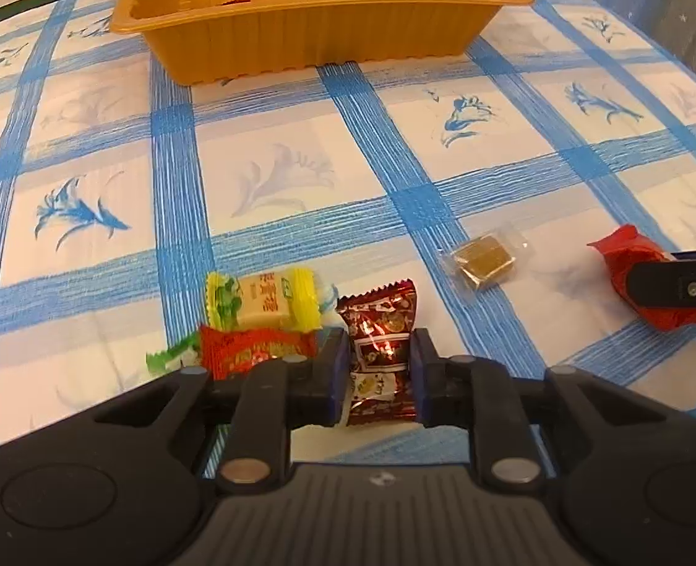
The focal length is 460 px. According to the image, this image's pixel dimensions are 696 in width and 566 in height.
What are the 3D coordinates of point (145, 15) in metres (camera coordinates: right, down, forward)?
(-0.136, -0.168, 0.242)

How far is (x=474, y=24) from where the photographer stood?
0.275 m

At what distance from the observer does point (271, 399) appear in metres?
0.085

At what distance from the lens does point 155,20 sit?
20.6cm

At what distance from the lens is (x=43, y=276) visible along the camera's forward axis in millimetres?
195

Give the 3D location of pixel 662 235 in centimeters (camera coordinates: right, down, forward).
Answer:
(18.1, -2.2, 22.1)

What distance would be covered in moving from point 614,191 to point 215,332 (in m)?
0.231

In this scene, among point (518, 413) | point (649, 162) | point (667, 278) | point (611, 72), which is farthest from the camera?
point (611, 72)

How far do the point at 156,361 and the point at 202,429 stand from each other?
90mm

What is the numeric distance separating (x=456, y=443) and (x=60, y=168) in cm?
25.8

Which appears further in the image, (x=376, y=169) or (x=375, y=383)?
(x=376, y=169)

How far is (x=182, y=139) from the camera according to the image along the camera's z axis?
24.9 centimetres

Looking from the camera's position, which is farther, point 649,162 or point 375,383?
point 649,162

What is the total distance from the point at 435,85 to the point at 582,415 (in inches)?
10.44

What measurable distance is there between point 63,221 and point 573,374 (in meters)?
0.242

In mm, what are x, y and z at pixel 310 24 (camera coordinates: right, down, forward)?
(-25, -155, 247)

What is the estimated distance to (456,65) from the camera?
301mm

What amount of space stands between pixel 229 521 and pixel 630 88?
40.2 cm

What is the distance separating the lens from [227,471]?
0.211ft

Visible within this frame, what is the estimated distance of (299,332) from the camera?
0.576 feet

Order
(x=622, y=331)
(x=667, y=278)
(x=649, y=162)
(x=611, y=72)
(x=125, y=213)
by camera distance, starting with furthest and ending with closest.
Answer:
(x=611, y=72)
(x=649, y=162)
(x=125, y=213)
(x=622, y=331)
(x=667, y=278)

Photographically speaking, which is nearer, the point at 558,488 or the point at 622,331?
the point at 558,488

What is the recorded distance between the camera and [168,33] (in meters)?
0.223
